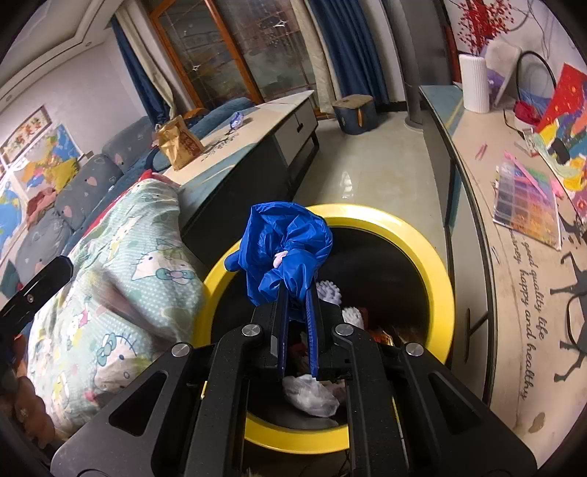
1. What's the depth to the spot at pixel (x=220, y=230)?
Estimated at 718 mm.
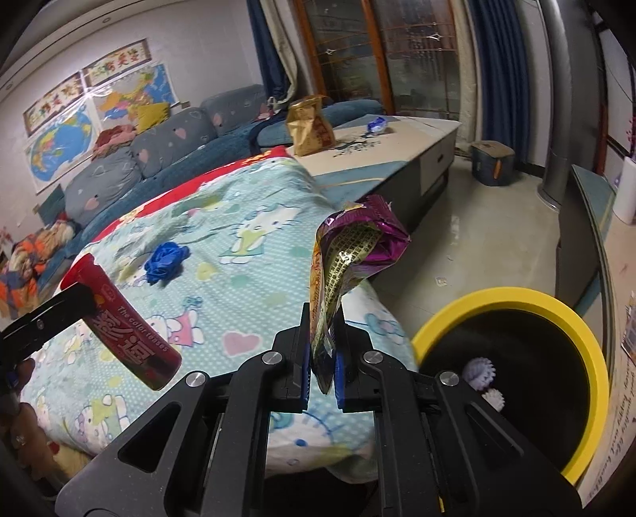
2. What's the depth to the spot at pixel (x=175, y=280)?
Estimated at 289 mm.
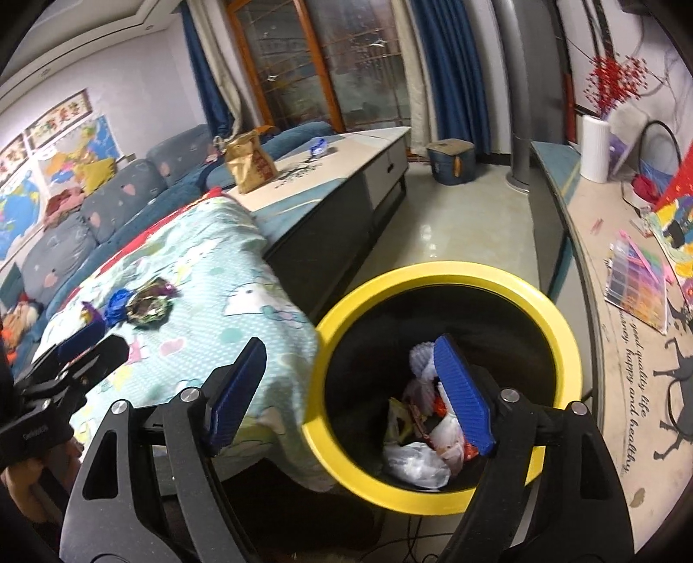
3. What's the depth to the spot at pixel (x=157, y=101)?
Estimated at 2101 mm.
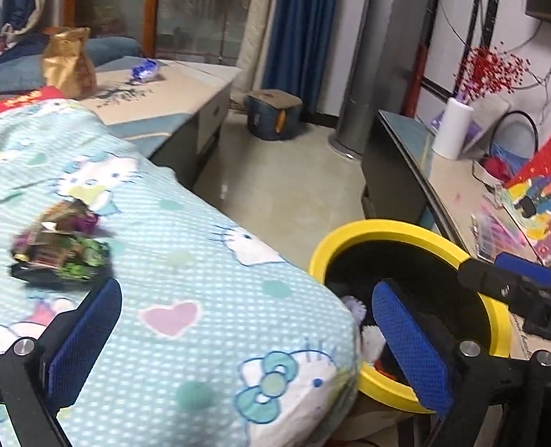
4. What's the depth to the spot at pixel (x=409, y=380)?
Estimated at 82 mm.
